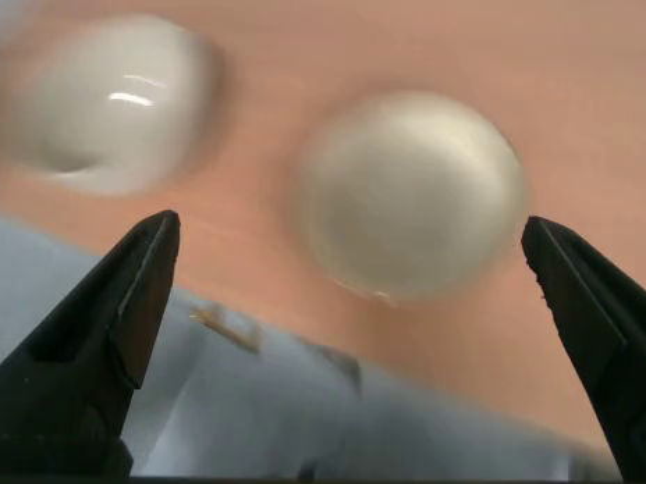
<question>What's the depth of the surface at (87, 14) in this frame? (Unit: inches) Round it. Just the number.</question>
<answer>20</answer>
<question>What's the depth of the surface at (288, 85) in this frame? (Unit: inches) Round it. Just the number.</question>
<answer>15</answer>
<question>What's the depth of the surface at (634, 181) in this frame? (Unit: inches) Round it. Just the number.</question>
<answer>11</answer>
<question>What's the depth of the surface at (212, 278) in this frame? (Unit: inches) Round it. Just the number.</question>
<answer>13</answer>
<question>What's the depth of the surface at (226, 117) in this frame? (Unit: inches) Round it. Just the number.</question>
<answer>16</answer>
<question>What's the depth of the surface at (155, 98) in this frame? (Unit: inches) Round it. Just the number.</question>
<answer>17</answer>
